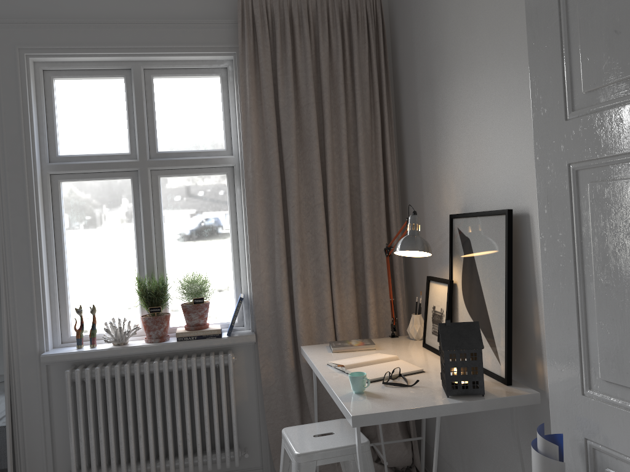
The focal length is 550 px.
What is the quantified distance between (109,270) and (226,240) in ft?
2.15

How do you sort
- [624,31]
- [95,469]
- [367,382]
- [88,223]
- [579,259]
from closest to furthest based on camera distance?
[624,31] < [579,259] < [367,382] < [95,469] < [88,223]

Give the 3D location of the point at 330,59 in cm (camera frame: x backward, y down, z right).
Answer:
(-302, -97, 9)

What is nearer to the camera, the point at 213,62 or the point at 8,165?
the point at 8,165

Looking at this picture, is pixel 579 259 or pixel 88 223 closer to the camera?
pixel 579 259

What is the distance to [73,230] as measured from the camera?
9.73 ft

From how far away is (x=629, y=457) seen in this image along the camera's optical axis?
1303 millimetres

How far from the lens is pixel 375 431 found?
2979 mm

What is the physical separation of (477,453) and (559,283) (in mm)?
1225

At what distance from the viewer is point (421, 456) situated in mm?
2870

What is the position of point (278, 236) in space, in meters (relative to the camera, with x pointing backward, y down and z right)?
(-2.90, 0.01, -0.19)

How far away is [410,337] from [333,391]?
889 mm

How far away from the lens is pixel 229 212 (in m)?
3.09

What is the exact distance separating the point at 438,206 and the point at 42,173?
2.07 m

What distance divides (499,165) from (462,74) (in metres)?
0.48

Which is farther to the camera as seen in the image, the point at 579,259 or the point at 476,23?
the point at 476,23

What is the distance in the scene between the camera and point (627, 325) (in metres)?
1.28

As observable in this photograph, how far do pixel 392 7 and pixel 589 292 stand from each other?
7.37 feet

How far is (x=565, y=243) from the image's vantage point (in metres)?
1.45

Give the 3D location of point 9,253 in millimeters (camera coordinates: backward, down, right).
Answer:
(-2779, 99, -1556)

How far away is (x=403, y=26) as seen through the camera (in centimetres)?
293

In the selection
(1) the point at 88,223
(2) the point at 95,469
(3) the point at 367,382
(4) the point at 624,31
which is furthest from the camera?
(1) the point at 88,223

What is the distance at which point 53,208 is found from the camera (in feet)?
9.60
